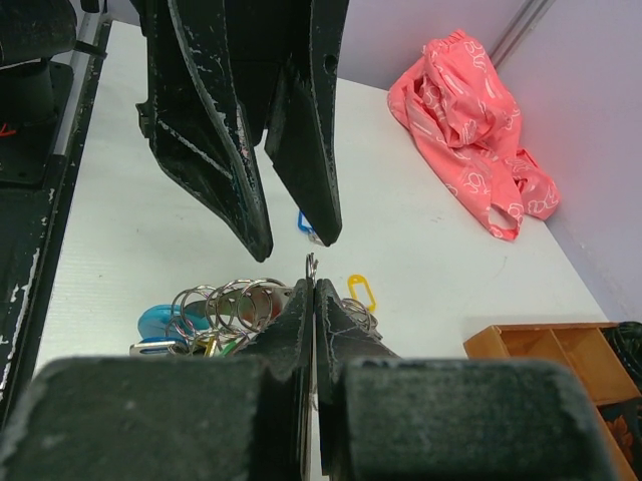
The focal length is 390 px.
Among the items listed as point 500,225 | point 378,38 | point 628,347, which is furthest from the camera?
point 378,38

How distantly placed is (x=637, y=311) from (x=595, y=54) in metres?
0.419

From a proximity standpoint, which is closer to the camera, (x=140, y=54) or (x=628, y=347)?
(x=628, y=347)

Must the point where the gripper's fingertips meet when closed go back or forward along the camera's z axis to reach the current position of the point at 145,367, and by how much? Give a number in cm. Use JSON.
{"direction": "back", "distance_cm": 11.6}

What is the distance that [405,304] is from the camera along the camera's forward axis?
1.457 ft

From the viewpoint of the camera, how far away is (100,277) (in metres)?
0.335

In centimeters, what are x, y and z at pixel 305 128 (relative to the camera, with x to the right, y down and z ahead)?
(-0.7, -5.2, 18.0)

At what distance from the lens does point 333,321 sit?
0.327 ft

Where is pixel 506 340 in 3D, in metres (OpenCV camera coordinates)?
(0.206, 0.109, 0.432)

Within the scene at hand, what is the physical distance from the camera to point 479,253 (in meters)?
0.554

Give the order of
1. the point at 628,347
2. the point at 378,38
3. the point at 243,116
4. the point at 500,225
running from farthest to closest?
the point at 378,38
the point at 500,225
the point at 628,347
the point at 243,116

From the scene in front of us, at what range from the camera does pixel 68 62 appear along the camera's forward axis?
47.7 centimetres

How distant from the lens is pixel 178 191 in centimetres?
42.2

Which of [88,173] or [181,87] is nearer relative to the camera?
[181,87]

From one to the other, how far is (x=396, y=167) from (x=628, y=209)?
0.351m

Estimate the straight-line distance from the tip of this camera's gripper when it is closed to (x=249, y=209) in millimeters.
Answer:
41

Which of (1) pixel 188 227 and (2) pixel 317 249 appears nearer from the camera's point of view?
(1) pixel 188 227

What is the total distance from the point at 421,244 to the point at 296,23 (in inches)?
15.34

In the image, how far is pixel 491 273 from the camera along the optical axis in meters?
0.535

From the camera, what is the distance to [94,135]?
1.403ft

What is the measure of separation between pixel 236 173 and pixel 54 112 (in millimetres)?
372

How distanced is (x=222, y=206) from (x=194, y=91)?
0.051 metres

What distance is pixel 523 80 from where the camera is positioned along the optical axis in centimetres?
76.4

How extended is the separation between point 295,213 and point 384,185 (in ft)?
0.546

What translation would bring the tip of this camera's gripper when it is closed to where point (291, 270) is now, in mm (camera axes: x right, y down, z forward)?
(-29, 13, 263)

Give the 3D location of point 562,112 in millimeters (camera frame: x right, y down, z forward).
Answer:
(428, -229, 688)

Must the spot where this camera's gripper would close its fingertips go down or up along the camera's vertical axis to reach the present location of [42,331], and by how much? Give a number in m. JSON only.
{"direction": "down", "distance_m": 0.051}
